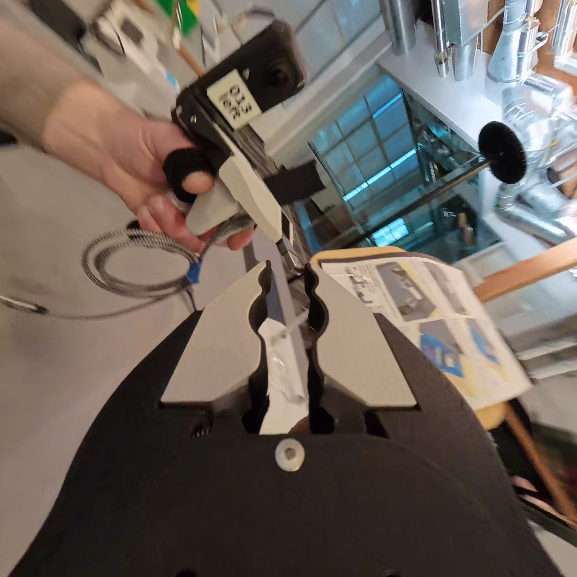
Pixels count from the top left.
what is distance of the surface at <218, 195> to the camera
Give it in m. ~0.158 m
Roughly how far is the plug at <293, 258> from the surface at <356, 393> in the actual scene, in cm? ~9.5 cm
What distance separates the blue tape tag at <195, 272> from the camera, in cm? ~21.6 cm
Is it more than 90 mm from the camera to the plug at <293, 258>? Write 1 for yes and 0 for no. 1
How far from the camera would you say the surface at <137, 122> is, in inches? ~7.3 in
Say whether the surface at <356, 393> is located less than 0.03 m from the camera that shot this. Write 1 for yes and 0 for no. 0
